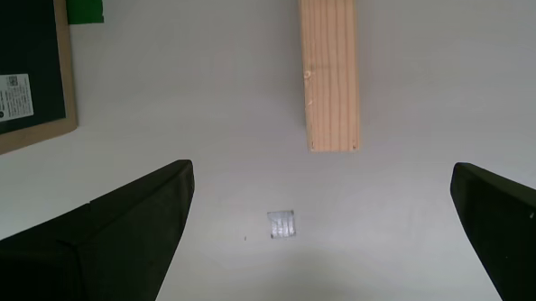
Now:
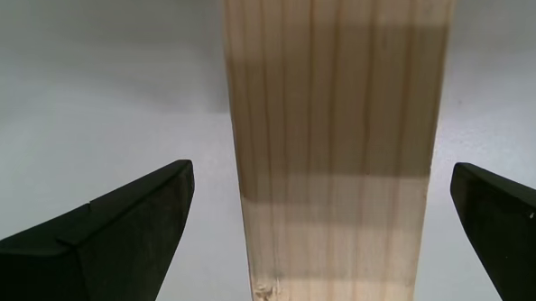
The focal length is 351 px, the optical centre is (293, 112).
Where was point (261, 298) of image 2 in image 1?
[304, 82]
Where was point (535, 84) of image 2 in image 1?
[417, 33]
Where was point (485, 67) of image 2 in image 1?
[394, 26]
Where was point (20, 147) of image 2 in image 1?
[188, 73]
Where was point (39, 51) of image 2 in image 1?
[206, 27]
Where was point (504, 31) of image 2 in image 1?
[398, 11]
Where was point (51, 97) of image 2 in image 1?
[207, 48]
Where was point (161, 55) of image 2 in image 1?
[257, 26]
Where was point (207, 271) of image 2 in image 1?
[269, 147]
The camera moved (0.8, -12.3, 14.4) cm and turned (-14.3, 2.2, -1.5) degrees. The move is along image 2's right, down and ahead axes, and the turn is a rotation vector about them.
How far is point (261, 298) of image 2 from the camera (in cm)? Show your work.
In image 1: (304, 82)
Lens distortion: small
With the camera's turn undone = (304, 82) rotated by (14.3, -2.2, 1.5) degrees = (293, -10)
Disparity in y = -10 − 298 = -308 px
Pixels from centre = -10 − 112 = -122 px
Depth = (focal length × move down − pixels from centre × move ahead) ÷ disparity = (351 × (-12.3) − (-122) × 14.4) ÷ (-308) = (-4317.3 − (-1756.8)) ÷ (-308) = -2560.5 ÷ (-308) = 8.3 cm
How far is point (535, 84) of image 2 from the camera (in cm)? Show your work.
In image 1: (417, 33)
Lens distortion: small
With the camera's turn undone = (417, 33) rotated by (14.3, -2.2, 1.5) degrees = (416, -61)
Disparity in y = -61 − 84 = -145 px
Pixels from centre = -61 − 112 = -173 px
Depth = (focal length × move down − pixels from centre × move ahead) ÷ disparity = (351 × (-12.3) − (-173) × 14.4) ÷ (-145) = (-4317.3 − (-2491.2)) ÷ (-145) = -1826.1 ÷ (-145) = 12.6 cm
